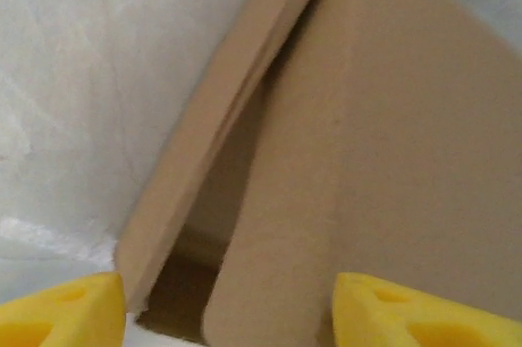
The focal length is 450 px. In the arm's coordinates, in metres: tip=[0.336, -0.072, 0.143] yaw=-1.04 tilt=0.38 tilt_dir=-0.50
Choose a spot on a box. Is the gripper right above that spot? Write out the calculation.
Box: at (362, 132)
Where the gripper would land: (141, 139)
Offset right in the image ≈ 0.051 m
Offset up in the image ≈ 0.023 m
Image right, in the arm's axes = (cos(yaw), sin(yaw)) = (cos(-1.04), sin(-1.04)) = (0.506, -0.862)
Image up, in the arm's axes = (-sin(yaw), cos(yaw)) = (0.862, 0.506)
Move = offset right × image right + offset up × image up = 0.051 × (0.506, -0.862) + 0.023 × (0.862, 0.506) = (0.046, -0.032) m
Target = tip + move = (0.336, -0.072) + (0.046, -0.032) = (0.382, -0.104) m
Distance to move = √(0.046² + (-0.032)²) = 0.056 m
Lined up (within 0.02 m)? 0.056 ≥ 0.02, so no
